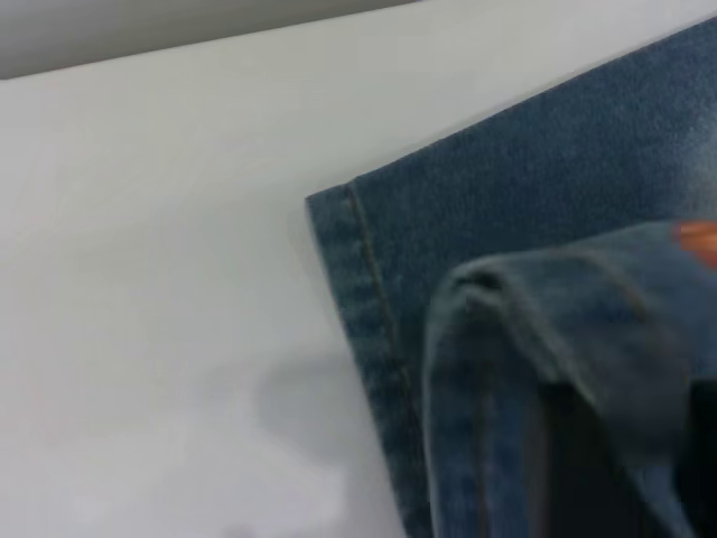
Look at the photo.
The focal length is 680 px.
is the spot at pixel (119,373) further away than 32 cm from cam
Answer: No
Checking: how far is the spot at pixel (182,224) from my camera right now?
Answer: Roughly 24.7 cm from the viewpoint.
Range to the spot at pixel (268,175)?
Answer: Roughly 25.1 cm from the viewpoint.
